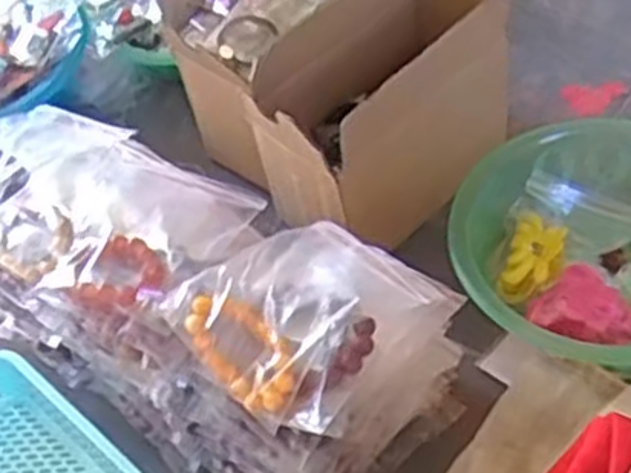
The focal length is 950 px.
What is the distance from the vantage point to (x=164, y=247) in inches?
25.97

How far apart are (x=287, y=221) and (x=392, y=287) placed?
21.0 cm

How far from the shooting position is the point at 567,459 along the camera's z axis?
576 mm

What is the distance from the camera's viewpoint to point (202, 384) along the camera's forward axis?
0.630 meters

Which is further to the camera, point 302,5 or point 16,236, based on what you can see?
point 302,5

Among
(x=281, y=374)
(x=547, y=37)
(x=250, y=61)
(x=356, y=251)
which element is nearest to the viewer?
(x=281, y=374)

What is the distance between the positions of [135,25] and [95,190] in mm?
284

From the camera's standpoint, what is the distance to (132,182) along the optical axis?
0.734m

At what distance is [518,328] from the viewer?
2.187 ft

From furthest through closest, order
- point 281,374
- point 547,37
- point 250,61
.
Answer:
point 547,37
point 250,61
point 281,374

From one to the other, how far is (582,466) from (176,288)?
279mm

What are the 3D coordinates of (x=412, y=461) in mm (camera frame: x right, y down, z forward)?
(72, 165, 691)

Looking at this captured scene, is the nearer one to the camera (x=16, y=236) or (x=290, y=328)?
(x=290, y=328)

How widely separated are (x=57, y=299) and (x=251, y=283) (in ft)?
0.421

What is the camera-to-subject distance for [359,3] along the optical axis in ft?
2.522

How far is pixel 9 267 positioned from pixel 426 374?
0.298 metres

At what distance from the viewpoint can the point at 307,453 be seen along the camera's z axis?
605 millimetres

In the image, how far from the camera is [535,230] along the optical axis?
75.6cm

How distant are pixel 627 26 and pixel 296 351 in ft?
1.824

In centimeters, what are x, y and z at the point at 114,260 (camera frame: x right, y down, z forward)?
(-13.6, 1.7, 65.7)

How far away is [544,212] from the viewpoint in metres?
0.796

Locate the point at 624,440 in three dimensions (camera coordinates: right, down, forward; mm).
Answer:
(185, 122, 556)
